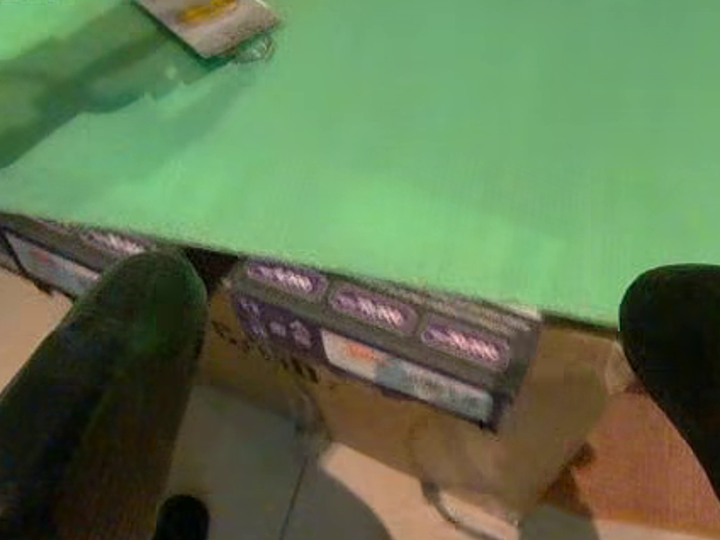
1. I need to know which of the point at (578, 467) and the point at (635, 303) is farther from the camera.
point at (578, 467)
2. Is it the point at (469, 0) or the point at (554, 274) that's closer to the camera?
point at (554, 274)
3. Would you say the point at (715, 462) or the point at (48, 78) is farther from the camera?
point at (48, 78)
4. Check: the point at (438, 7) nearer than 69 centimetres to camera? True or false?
true
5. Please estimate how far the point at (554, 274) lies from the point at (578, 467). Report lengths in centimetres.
56
